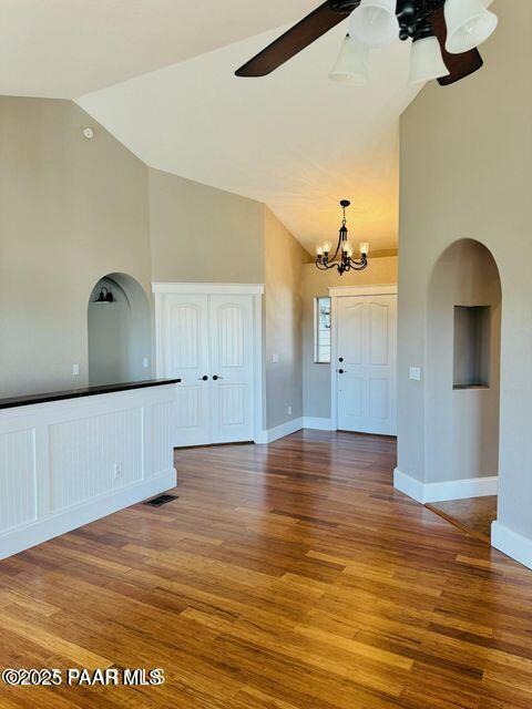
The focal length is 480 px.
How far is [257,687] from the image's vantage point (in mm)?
2102

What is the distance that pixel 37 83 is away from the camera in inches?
164

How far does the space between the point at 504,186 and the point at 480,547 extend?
8.33 ft

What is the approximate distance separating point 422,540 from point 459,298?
2.12m

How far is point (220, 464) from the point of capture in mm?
5684

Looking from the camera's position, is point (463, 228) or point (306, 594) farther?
point (463, 228)

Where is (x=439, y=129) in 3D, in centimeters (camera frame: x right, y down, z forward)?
(145, -188, 404)

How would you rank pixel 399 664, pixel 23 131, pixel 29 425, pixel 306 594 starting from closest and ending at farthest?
pixel 399 664 → pixel 306 594 → pixel 29 425 → pixel 23 131

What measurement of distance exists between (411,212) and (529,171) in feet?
4.60

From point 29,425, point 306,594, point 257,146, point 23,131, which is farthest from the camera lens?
point 257,146

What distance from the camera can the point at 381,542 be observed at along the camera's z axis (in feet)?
11.7

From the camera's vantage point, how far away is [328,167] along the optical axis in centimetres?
550

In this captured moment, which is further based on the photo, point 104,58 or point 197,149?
point 197,149

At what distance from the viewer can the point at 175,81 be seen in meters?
4.37

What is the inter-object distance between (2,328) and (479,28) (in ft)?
13.8

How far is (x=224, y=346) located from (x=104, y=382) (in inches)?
64.2

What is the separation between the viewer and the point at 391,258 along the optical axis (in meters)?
7.10

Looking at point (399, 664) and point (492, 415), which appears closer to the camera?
point (399, 664)

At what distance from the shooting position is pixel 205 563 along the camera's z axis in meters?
3.26

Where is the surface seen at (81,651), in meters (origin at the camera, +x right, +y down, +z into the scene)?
(-0.89, 1.44, 2.35)

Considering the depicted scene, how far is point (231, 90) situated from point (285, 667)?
4486 millimetres

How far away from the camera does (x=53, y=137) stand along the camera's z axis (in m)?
4.76

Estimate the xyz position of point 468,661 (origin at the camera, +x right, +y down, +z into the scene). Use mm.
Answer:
(943, 1433, 2258)
